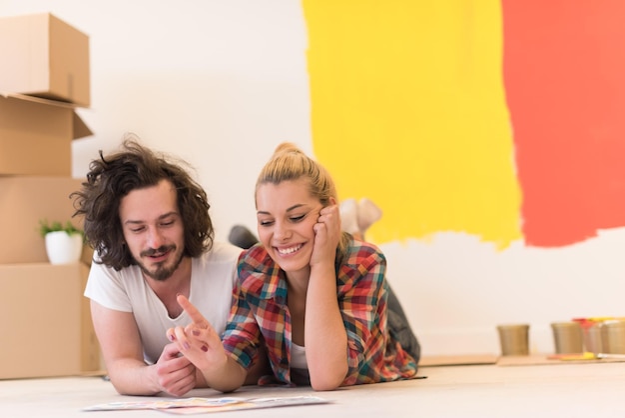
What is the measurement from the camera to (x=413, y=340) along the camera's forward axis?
243 cm

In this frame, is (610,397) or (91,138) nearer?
(610,397)

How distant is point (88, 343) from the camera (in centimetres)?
283

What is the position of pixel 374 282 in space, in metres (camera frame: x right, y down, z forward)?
(0.13, 0.16, 1.78)

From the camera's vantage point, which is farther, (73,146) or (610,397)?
(73,146)

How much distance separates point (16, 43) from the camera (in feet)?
9.43

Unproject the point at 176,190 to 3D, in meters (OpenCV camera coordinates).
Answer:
(-0.30, -0.04, 1.84)

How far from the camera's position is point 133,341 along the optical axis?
184 centimetres

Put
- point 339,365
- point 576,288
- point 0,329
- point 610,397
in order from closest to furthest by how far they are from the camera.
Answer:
point 610,397, point 339,365, point 0,329, point 576,288

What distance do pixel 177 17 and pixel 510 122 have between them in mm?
1450

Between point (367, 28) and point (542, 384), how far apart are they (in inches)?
78.1

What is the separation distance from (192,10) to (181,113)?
44 centimetres

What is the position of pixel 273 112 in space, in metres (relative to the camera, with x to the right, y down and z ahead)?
(-0.16, -0.40, 3.44)

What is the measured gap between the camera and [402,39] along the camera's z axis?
11.0ft

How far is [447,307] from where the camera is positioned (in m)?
3.29

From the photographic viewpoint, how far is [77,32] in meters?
3.10

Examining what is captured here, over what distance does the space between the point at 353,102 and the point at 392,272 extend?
2.30ft

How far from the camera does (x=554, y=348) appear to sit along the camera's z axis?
302cm

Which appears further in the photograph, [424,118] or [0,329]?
[424,118]

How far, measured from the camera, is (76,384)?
2.38 m

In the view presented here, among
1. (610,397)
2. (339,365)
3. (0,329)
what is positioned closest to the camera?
(610,397)

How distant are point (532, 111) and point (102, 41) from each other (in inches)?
71.3

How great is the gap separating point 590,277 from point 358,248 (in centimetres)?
167
